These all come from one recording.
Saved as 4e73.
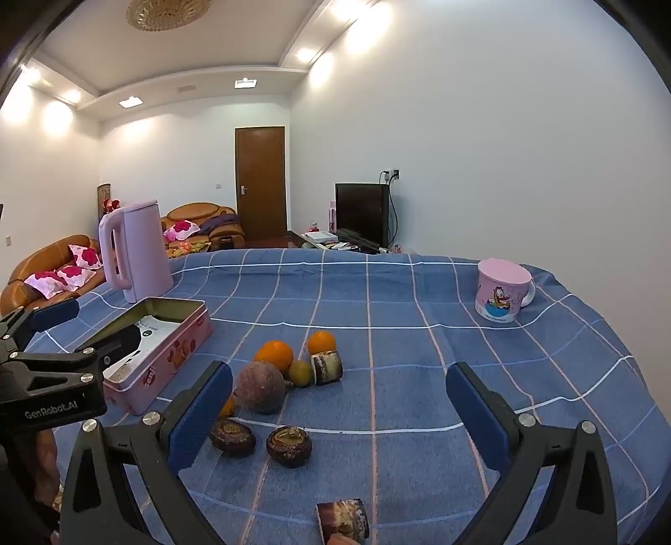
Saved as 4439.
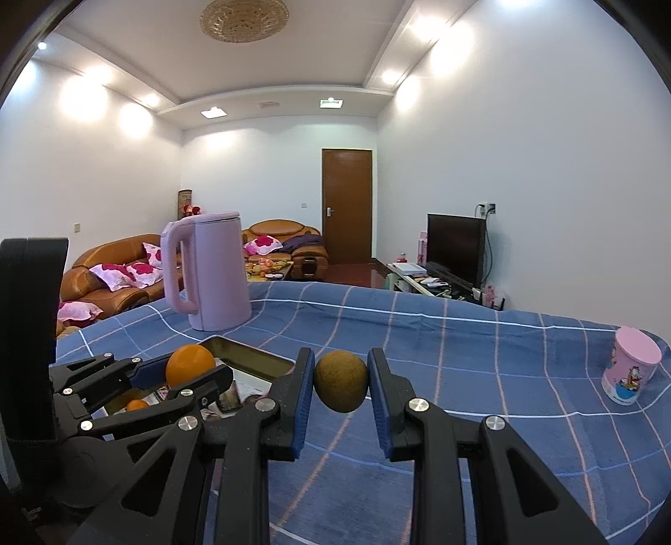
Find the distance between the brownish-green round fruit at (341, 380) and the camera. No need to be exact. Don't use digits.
One hundred six millimetres.

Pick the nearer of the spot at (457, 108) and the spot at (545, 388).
The spot at (545, 388).

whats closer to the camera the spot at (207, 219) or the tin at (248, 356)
The tin at (248, 356).

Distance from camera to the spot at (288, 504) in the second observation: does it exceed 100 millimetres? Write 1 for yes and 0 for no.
1

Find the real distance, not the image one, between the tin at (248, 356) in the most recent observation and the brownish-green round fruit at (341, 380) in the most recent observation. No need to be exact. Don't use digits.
Two hundred forty-five millimetres.

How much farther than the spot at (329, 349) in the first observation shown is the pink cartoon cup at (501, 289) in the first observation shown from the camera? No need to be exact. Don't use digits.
Fifty-four millimetres.

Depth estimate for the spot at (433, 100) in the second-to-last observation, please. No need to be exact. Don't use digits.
One thousand one hundred forty-eight millimetres.

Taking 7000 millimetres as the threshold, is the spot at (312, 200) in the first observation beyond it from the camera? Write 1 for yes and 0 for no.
0

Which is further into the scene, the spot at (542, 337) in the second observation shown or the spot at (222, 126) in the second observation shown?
The spot at (222, 126) in the second observation shown.

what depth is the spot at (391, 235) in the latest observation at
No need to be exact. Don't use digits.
Three thousand six hundred forty-eight millimetres.

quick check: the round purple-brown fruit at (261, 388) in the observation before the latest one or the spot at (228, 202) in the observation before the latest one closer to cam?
The round purple-brown fruit at (261, 388) in the observation before the latest one.

